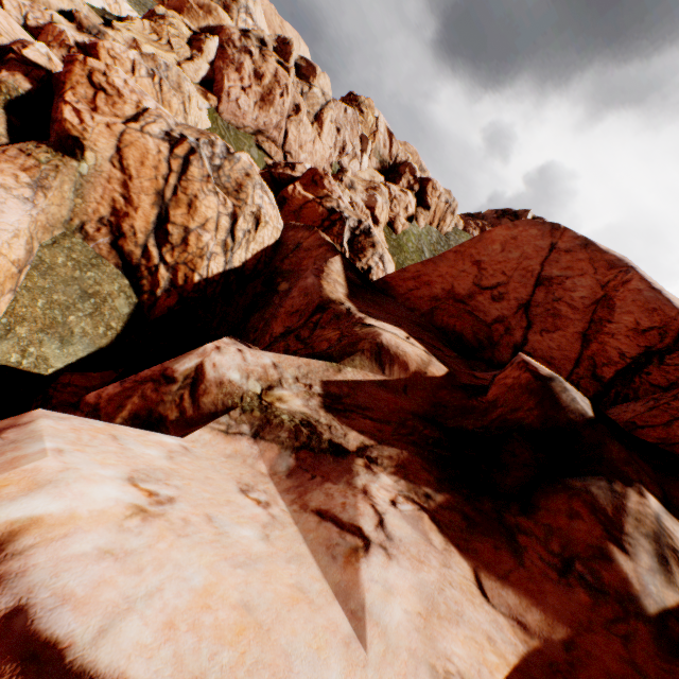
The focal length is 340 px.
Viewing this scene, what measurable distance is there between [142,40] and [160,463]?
30499 mm

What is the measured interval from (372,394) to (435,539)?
514 centimetres

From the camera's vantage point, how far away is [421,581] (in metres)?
5.15

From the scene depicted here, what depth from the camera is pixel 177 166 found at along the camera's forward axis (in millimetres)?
16344

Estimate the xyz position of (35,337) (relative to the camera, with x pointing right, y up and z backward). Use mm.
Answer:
(-10604, 56, -11844)

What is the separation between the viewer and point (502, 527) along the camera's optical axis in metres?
6.87

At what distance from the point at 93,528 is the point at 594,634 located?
713 cm

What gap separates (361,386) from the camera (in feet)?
36.3

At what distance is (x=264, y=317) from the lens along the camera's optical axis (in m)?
18.1

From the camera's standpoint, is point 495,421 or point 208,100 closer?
point 495,421

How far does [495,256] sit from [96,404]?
22.2 m

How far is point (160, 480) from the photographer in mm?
4926

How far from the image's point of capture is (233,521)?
497cm

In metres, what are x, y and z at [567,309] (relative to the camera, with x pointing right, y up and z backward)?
(12.25, 1.63, -18.28)

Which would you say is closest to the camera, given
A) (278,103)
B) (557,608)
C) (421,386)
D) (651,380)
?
(557,608)

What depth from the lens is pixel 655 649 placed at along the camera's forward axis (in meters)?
5.02

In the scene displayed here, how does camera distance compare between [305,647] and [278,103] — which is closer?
[305,647]

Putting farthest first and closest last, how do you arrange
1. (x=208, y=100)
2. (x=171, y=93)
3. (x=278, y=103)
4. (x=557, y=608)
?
(x=278, y=103) → (x=208, y=100) → (x=171, y=93) → (x=557, y=608)

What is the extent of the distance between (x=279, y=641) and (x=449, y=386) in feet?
34.3

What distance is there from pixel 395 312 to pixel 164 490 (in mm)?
15116

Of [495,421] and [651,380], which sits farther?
[651,380]

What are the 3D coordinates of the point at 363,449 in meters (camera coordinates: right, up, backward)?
(0.58, -2.69, -8.31)

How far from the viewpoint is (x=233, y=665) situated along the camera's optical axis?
3012 mm
